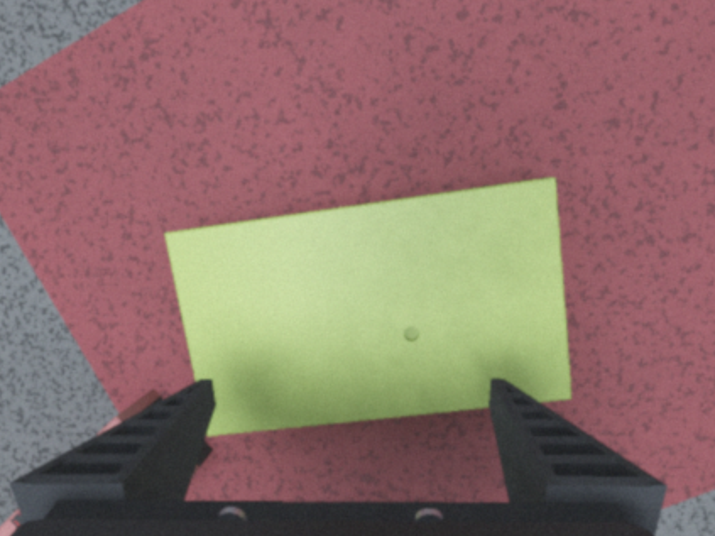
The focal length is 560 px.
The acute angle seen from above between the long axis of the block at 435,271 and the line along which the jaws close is 7°.
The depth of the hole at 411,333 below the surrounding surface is 0.3 cm.
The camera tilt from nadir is 9°.
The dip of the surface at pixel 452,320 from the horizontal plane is 0°.
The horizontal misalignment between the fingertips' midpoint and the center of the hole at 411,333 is 1.8 cm.
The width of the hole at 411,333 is 0.5 cm.
